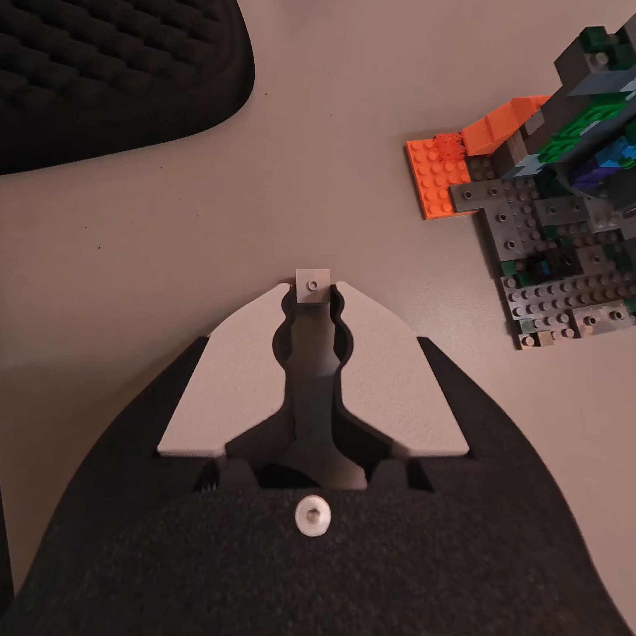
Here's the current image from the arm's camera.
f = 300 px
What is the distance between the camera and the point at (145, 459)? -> 6.2 cm.
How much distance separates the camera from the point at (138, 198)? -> 15.0 cm.
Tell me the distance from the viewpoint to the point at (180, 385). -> 7.8 cm.
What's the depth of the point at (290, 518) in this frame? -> 5.1 cm.
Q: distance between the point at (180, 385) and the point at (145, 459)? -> 2.0 cm.
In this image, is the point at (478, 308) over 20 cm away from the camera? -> No.
